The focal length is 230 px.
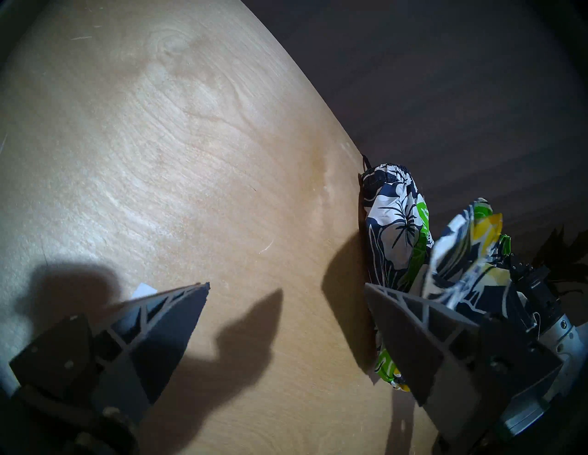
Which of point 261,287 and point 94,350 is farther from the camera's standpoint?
point 261,287

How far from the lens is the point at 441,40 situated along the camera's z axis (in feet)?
1.838

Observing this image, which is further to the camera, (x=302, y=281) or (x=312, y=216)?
(x=312, y=216)

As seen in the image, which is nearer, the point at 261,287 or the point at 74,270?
the point at 74,270

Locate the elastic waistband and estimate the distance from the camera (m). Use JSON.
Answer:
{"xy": [388, 173], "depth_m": 0.316}

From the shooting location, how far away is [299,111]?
0.887 feet

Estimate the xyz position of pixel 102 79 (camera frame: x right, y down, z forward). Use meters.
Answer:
(-0.116, -0.090, 0.108)

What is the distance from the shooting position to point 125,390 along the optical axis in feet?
0.167

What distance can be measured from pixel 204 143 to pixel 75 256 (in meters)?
0.109

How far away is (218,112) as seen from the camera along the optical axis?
17.4 cm

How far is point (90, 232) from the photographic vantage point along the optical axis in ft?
0.312

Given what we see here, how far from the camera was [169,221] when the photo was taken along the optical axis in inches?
4.99

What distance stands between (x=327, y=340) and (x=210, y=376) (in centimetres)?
11.9

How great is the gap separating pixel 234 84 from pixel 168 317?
8.04 inches

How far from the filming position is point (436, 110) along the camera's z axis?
0.746 m

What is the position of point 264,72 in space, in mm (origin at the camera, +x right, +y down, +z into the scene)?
(-30, -173, 235)

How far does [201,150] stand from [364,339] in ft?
0.855

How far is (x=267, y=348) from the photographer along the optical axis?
0.154 metres
